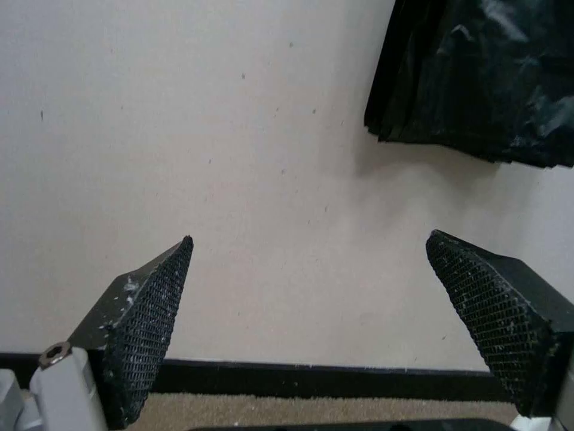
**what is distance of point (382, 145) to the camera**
45.4 centimeters

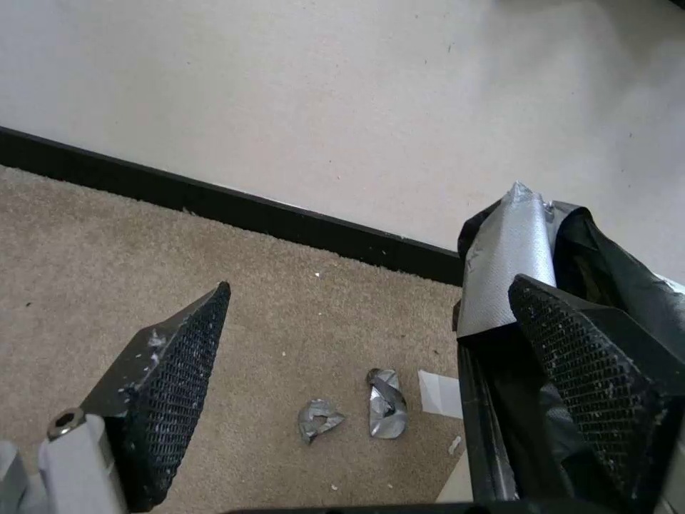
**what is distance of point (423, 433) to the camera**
46.4 centimeters

